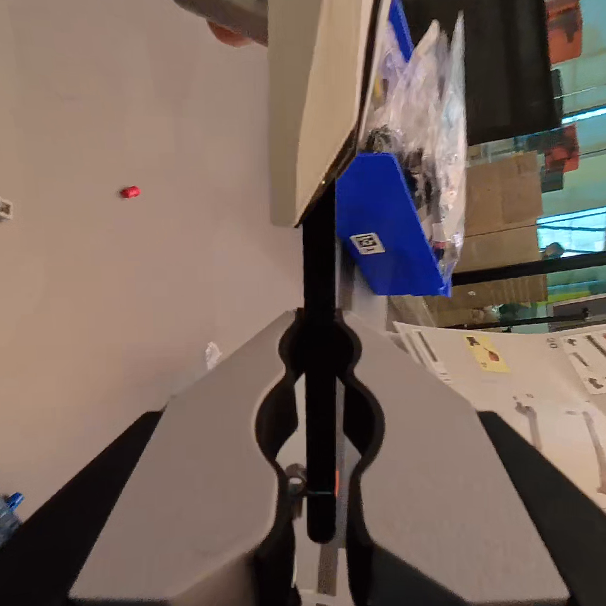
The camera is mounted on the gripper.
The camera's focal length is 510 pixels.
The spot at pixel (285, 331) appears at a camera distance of 0.119 metres.
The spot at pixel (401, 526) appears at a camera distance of 0.069 metres.
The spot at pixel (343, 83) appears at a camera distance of 0.104 metres.
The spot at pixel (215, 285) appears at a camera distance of 0.375 metres.
